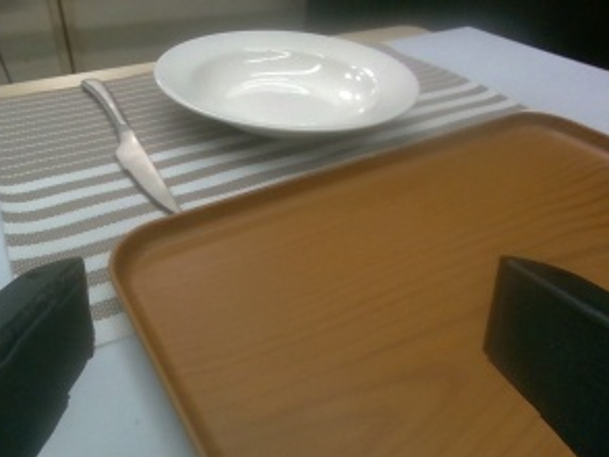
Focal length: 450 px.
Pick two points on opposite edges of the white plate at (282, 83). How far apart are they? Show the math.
Physical size ~ 20.3 cm
Edge pixels: (158, 83), (417, 83)
Size in the image = 417 - 158 = 259 px
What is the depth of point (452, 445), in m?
0.168
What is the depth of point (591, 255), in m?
0.252
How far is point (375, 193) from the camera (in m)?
0.289
